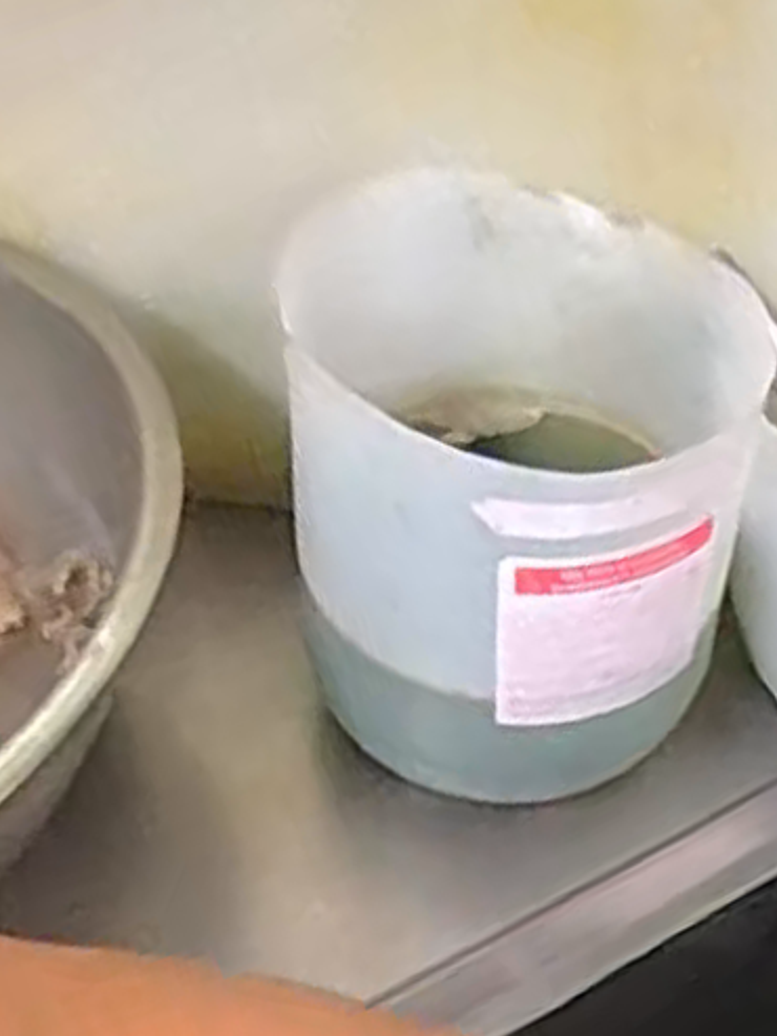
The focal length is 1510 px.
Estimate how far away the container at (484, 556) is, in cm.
52.7
